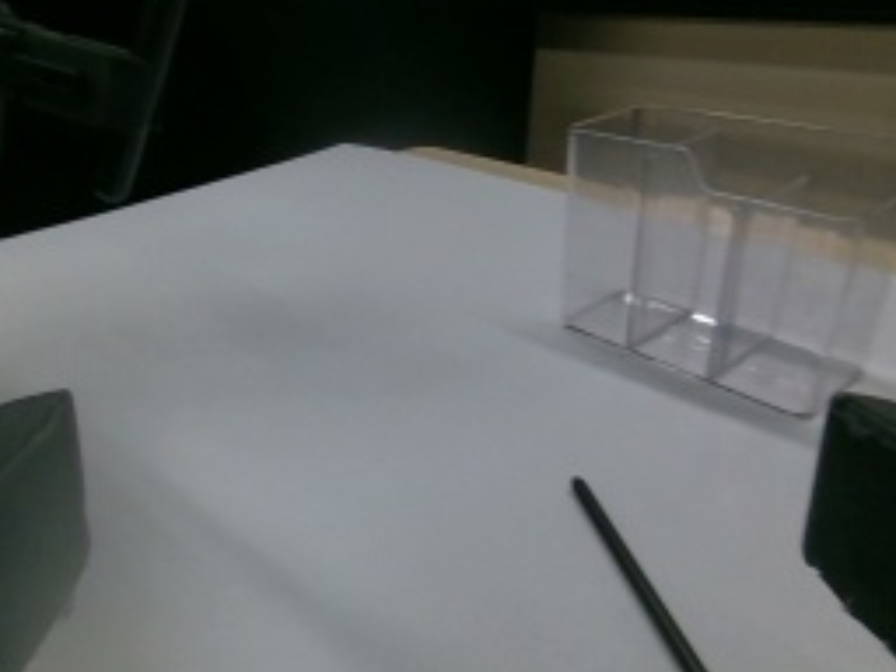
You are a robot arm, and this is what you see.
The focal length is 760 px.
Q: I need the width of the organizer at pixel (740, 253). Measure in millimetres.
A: ~130 millimetres.
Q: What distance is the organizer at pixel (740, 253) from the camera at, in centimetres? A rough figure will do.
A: ~30 centimetres.
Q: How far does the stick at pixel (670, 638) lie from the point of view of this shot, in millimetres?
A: ~216 millimetres.
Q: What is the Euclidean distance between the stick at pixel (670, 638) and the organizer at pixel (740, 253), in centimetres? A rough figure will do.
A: ~16 centimetres.
